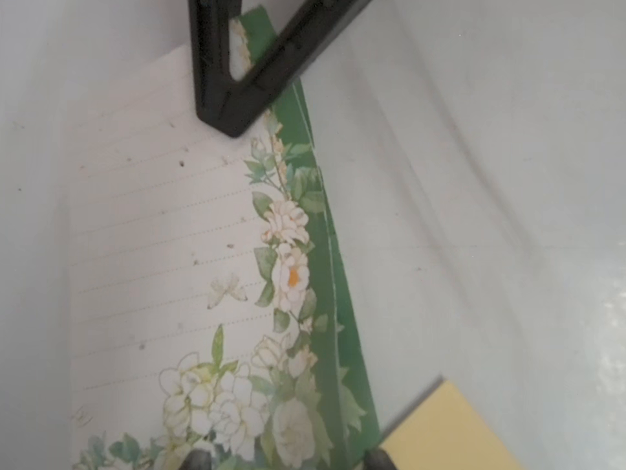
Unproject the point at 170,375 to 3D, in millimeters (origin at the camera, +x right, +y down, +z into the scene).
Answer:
(-41, 38, 124)

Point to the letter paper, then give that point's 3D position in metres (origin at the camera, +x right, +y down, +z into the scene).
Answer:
[172,290], at (-0.043, 0.016, 0.131)

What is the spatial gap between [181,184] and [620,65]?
0.14 meters

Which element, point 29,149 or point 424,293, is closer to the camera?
point 424,293

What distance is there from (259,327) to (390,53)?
0.10 m

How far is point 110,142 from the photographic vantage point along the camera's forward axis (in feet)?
0.48

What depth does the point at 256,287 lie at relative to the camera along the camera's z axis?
0.13 meters

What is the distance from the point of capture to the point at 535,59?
0.14 meters

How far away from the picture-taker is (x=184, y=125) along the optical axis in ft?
0.48

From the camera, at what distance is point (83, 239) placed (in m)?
0.14

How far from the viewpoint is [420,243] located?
13.0cm

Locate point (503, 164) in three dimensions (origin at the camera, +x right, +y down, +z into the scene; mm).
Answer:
(57, -20, 134)

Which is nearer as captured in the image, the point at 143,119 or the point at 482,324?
the point at 482,324

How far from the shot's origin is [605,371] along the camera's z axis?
11.7 centimetres

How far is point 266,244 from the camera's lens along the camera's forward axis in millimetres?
132

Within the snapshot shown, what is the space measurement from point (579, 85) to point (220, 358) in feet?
0.44
